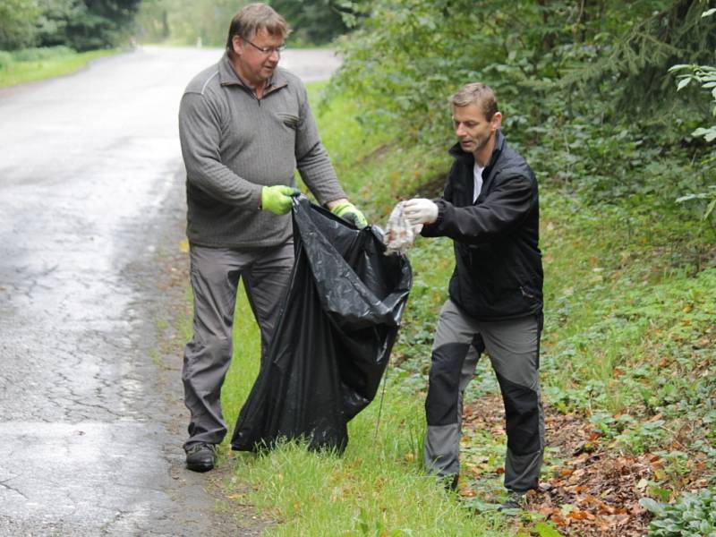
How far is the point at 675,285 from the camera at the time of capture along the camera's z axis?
14699 mm

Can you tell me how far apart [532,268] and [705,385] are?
2633mm

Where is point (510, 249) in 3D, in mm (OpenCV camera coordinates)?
(723, -91, 9574)

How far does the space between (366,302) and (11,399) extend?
11.7ft

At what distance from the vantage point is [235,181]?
9672mm

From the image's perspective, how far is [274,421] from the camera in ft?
32.5

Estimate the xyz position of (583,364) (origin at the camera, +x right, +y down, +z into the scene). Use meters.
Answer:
(1.51, 0.65, 13.59)

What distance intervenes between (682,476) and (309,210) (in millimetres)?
2395

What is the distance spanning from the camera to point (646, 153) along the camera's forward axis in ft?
61.1

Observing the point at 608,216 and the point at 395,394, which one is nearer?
the point at 395,394

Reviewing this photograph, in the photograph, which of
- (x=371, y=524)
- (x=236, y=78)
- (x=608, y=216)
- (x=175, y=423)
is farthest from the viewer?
(x=608, y=216)

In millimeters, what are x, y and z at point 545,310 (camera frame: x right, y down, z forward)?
(1486, 330, 16022)

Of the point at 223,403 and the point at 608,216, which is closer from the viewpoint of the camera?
the point at 223,403

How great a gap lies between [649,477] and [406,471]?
1.43m

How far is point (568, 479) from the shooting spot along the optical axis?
1124cm

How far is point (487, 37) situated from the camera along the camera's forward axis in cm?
2083

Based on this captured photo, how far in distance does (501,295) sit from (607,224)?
8293 mm

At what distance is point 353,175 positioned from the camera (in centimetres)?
2779

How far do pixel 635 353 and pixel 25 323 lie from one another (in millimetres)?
5030

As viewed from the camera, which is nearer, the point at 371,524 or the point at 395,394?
the point at 371,524

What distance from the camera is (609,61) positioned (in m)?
15.0

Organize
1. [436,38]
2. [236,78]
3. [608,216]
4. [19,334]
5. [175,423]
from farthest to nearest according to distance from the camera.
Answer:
1. [436,38]
2. [608,216]
3. [19,334]
4. [175,423]
5. [236,78]

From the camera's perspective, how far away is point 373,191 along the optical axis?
24.7 m
